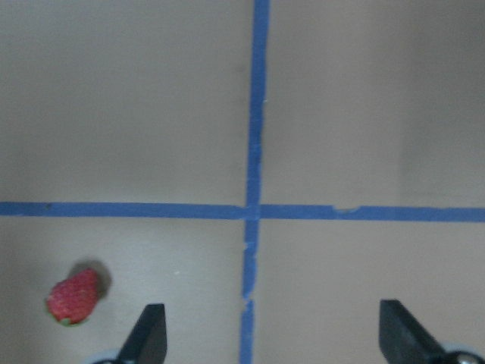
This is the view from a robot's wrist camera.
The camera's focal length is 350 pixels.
**How far is it from the fingertips to the strawberry at (71,302) (mm)? No need to be exact.**
136 millimeters

